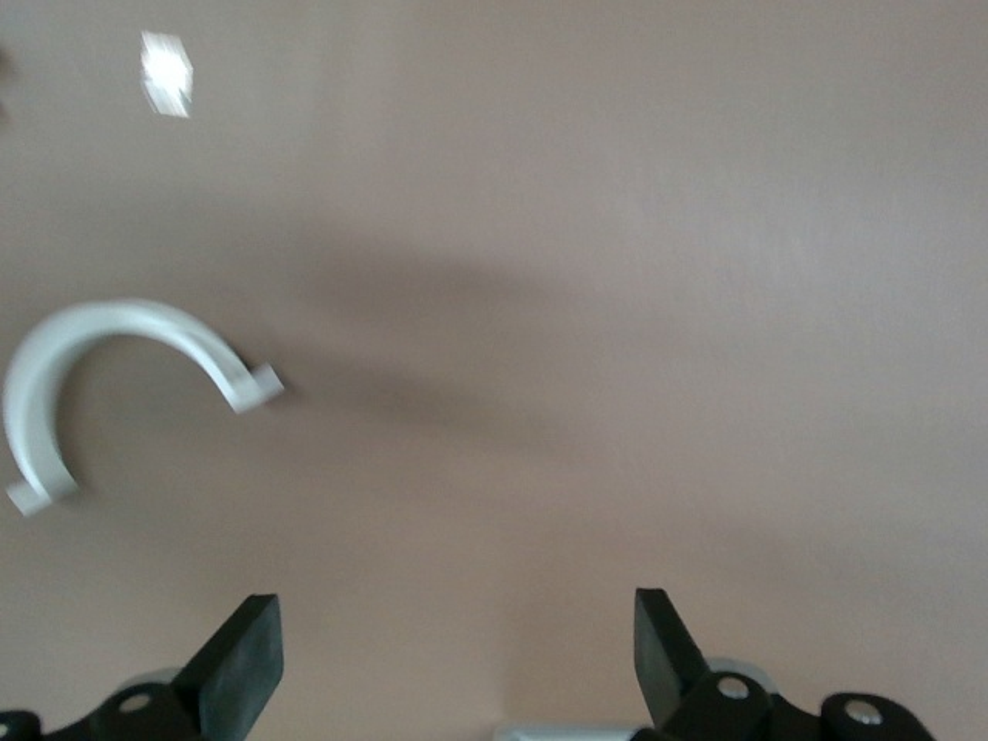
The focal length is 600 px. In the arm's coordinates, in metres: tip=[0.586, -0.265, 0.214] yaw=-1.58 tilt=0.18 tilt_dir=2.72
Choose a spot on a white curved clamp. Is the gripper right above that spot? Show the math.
White curved clamp: pixel (50, 351)
Spot straight below the gripper: (507, 387)
Error right in the picture ≈ -0.297 m
Error up in the picture ≈ 0.026 m
Picture right, in the arm's axes = (cos(yaw), sin(yaw)) = (cos(-1.58), sin(-1.58)) = (-0.009, -1.000)
Picture up, in the arm's axes = (-sin(yaw), cos(yaw)) = (1.000, -0.009)
Move = error right × picture right + error up × picture up = -0.297 × (-0.009, -1.000) + 0.026 × (1.000, -0.009) = (0.029, 0.297) m
Target = tip + move = (0.586, -0.265) + (0.029, 0.297) = (0.615, 0.032) m
Length of the move = √(0.029² + 0.297²) = 0.298 m
Lined up (within 0.02 m)? 0.298 ≥ 0.02, so no
